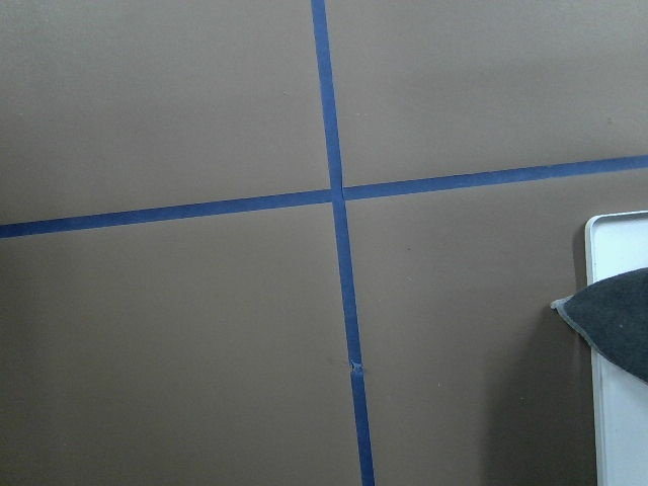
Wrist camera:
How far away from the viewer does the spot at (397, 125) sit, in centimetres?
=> It's about 35.5 centimetres away.
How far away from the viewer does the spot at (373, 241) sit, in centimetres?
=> It's about 36.2 centimetres away.
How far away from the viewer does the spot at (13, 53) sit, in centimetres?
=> It's about 35.6 centimetres away.
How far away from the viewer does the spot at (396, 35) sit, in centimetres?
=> It's about 35.1 centimetres away.
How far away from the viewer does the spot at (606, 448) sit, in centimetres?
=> It's about 36.9 centimetres away.
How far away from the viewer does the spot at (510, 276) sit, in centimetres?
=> It's about 36.2 centimetres away.
